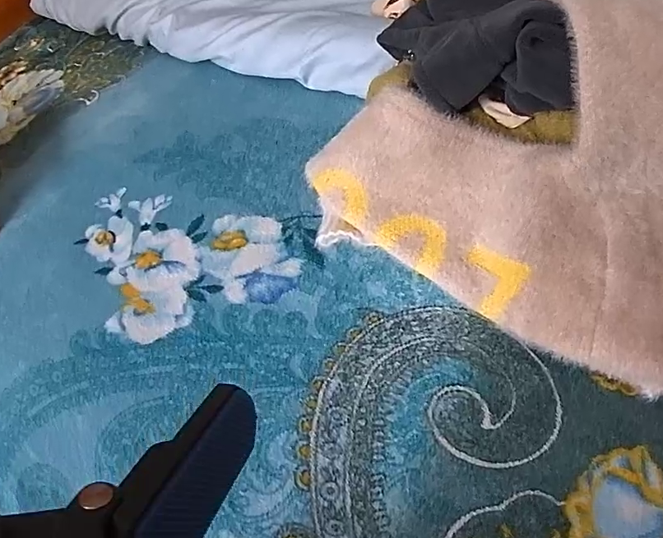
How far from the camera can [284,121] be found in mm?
480

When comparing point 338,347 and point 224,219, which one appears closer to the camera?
point 338,347

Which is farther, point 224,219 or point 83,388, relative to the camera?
point 224,219

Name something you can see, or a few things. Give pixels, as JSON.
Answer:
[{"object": "teal floral blanket", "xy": [222, 377]}]

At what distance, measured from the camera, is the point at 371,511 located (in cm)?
25.8

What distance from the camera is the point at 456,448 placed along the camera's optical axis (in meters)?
0.27

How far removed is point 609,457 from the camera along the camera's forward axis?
0.25m

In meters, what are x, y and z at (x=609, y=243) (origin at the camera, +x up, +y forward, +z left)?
(0.014, 0.271, -0.166)

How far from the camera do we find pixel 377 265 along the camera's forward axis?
14.18 inches

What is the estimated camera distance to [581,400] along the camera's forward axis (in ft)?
0.90

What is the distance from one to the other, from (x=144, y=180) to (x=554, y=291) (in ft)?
1.23

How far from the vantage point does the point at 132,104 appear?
547 mm

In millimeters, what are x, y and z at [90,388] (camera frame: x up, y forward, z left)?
(-85, 330, 178)

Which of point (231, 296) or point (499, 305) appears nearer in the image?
point (499, 305)

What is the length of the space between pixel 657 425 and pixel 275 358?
0.811 feet

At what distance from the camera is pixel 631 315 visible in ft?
0.85

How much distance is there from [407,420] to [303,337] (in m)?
0.09

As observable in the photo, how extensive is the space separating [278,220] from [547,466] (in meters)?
0.27
